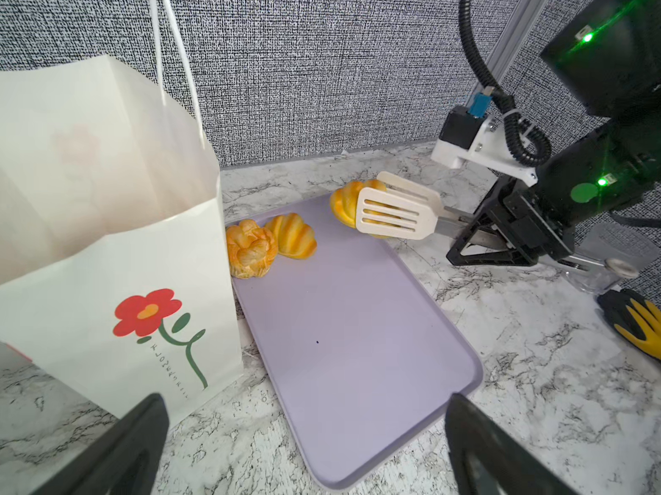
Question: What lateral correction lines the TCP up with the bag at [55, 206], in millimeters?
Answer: Left 240 mm.

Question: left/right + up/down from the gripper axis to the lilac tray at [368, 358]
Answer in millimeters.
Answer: Right 90 mm, down 204 mm.

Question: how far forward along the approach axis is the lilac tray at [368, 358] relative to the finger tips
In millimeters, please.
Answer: 209 mm.

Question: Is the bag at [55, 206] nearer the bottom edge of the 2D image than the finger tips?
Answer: No.

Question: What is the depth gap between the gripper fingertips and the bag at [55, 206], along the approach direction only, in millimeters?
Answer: 202 mm.

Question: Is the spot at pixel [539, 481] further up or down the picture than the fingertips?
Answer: Down.

